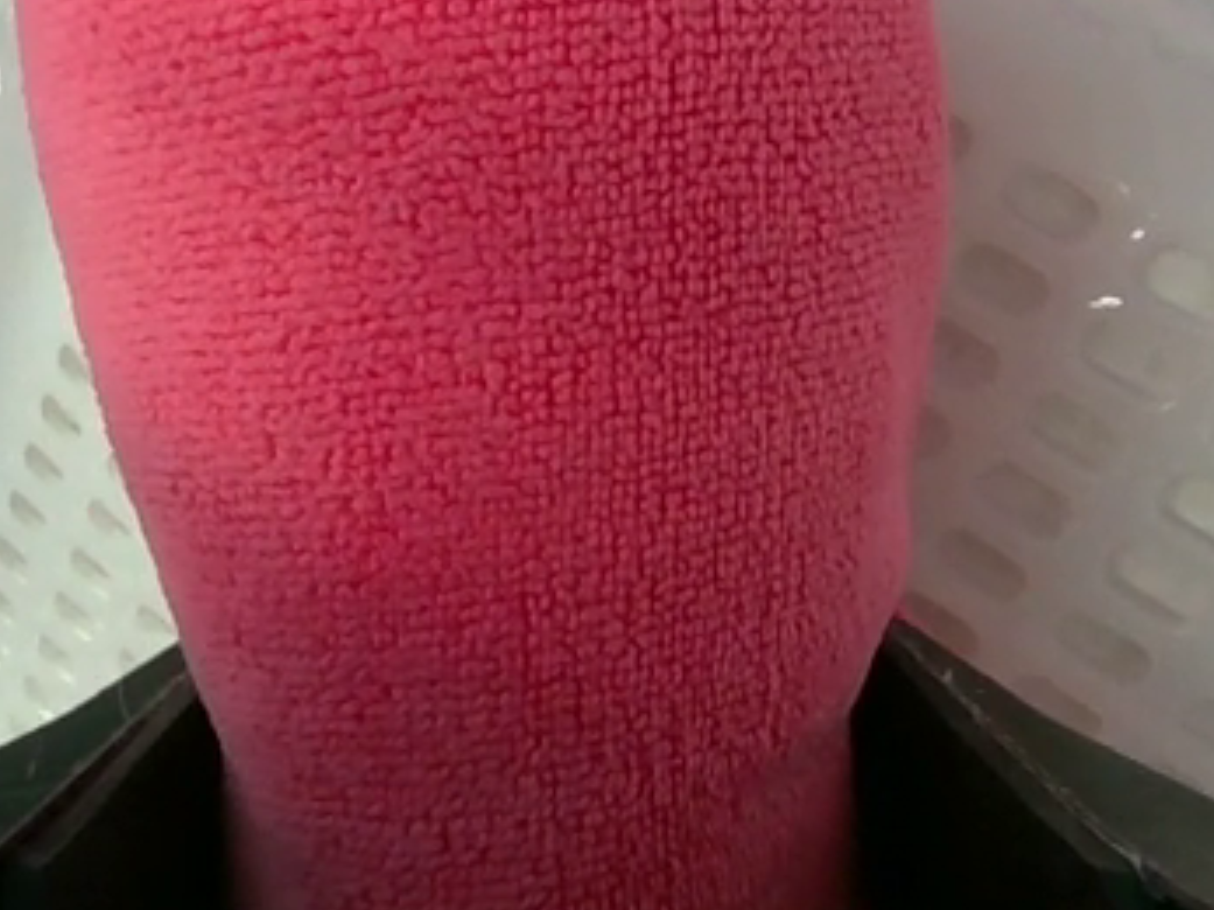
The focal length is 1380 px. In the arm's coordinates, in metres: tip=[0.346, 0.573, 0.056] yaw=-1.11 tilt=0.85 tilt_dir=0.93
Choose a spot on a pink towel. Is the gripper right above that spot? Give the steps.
Pink towel: pixel (477, 22)
Going straight down, the gripper lands at: (670, 582)
Error right in the image ≈ 0.024 m, after correcting for the viewing angle (in raw pixels, the point is left of the landing spot)
Error up in the image ≈ 0.054 m
Image right, in the arm's axes = (cos(yaw), sin(yaw)) = (cos(-1.11), sin(-1.11)) = (0.445, -0.896)
Image up, in the arm's axes = (-sin(yaw), cos(yaw)) = (0.896, 0.445)
Move = error right × image right + error up × image up = 0.024 × (0.445, -0.896) + 0.054 × (0.896, 0.445) = (0.059, 0.003) m
Target = tip + move = (0.346, 0.573) + (0.059, 0.003) = (0.405, 0.576) m
Length of the move = √(0.059² + 0.003²) = 0.059 m
Lined up (within 0.02 m)? 0.059 ≥ 0.02, so no
